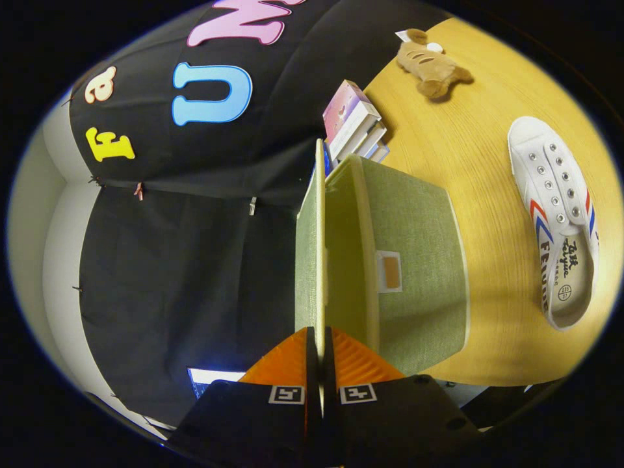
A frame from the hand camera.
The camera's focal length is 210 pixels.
(1) Report the depth value at pixel (255, 92). Report lengths in centimetres. Return JSON.
Solution: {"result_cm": 56.3}
(2) How much distance separates the camera from pixel (448, 104) (centimetres)? Return JSON.
Solution: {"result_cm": 25.0}
(3) How far does the camera sit from pixel (364, 333) (centimetres)? Return JSON.
Solution: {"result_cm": 15.2}
(4) How far does pixel (309, 132) lie from the point of view of this shot (centimetres)? Return JSON.
Solution: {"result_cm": 80.0}
